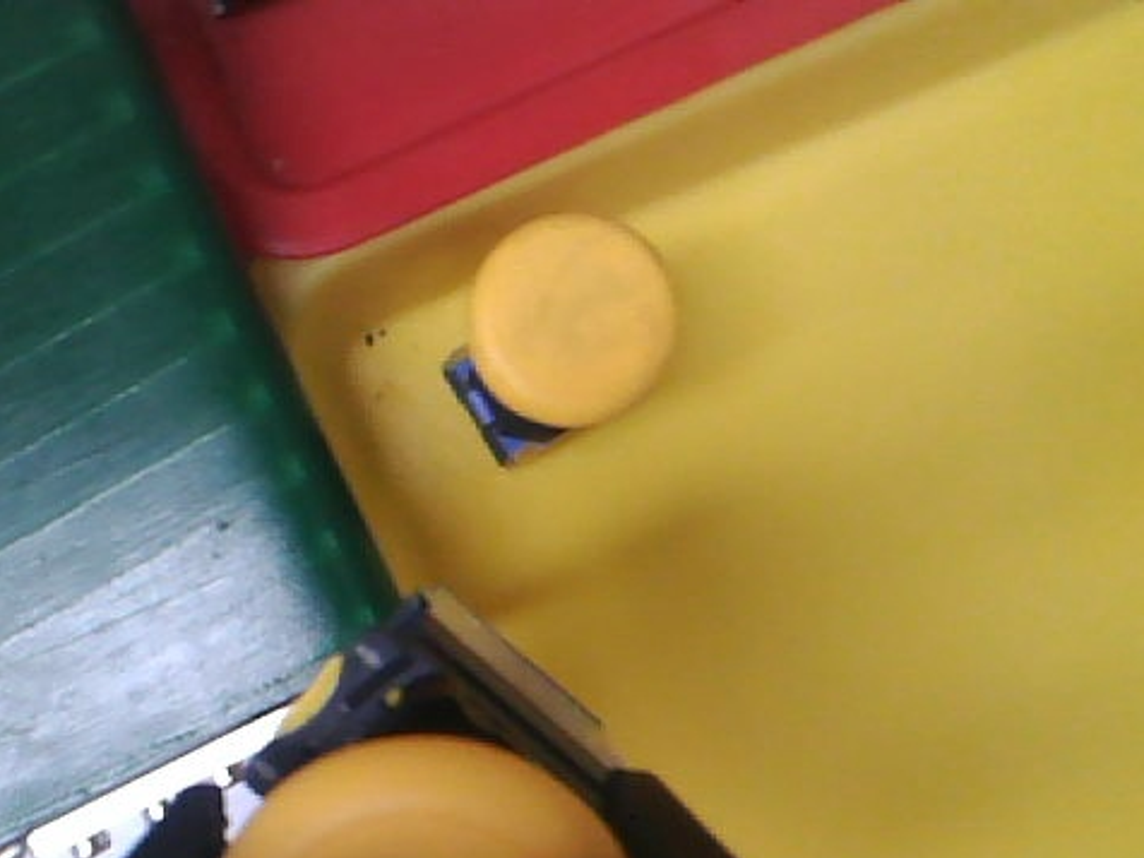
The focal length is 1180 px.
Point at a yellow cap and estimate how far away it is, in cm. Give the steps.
Position in the image: (570, 294)
Opposite edges: (573, 215), (573, 426)
Size in pixels = 426 - 215 = 211 px
True size ≈ 3.9 cm
Distance from the camera = focal length · true size / size in pixels = 1180 · 3.9 / 211 = 21.8 cm
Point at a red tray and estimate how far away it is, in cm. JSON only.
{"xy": [340, 118], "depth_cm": 28.9}
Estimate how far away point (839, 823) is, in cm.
28.6
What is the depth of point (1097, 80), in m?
0.29
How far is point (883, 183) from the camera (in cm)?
29.1
